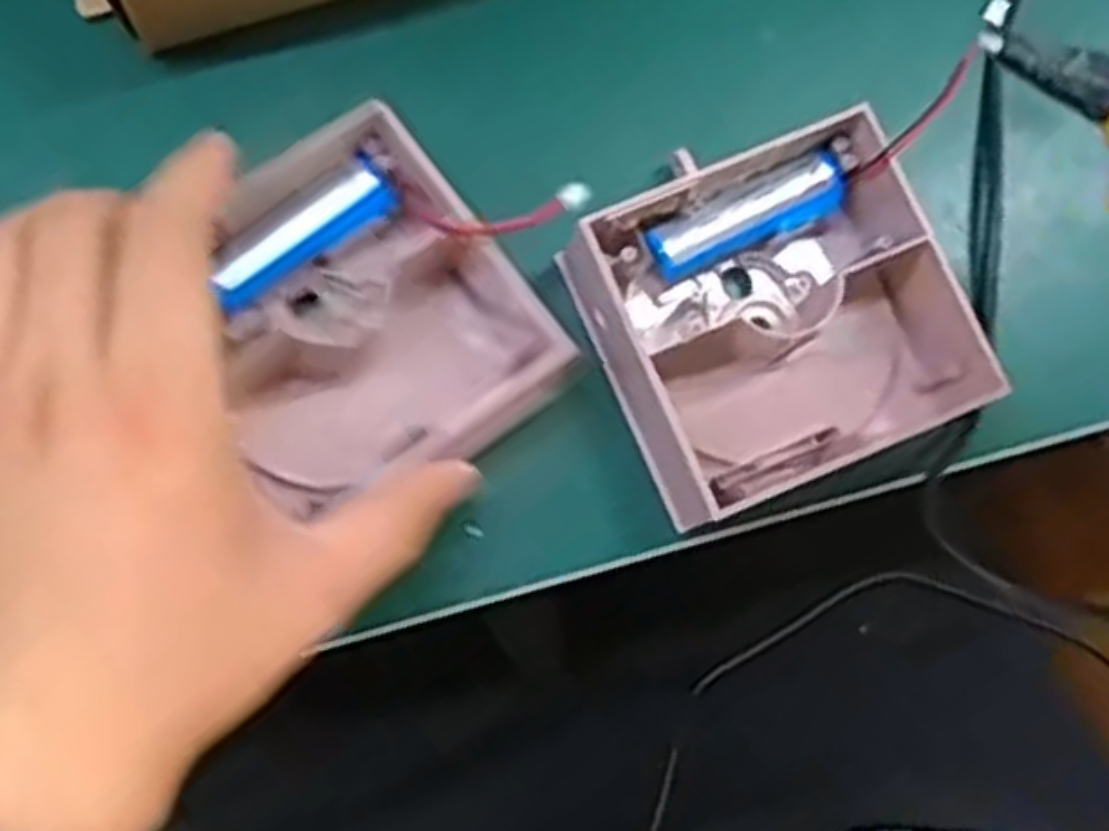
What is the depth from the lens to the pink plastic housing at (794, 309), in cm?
41.2
